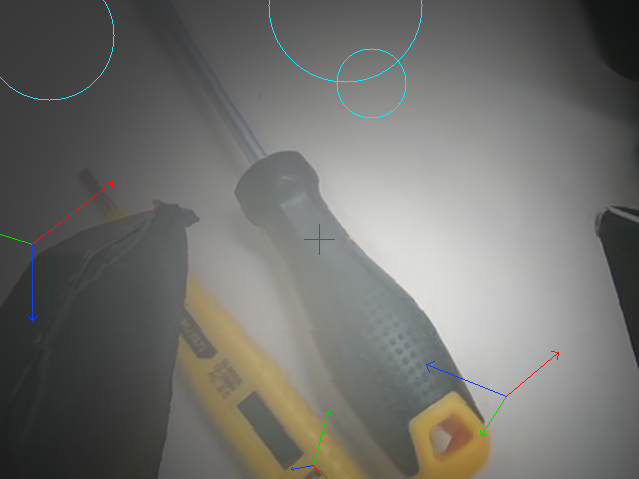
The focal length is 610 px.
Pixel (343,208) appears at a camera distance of 17.6 centimeters.
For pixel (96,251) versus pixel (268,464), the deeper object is pixel (268,464).
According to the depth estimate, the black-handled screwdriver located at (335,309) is 15.2 centimeters from the camera.
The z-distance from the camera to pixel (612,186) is 17.1 centimeters.
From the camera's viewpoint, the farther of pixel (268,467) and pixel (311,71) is pixel (311,71).
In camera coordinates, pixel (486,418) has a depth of 15.5 centimeters.
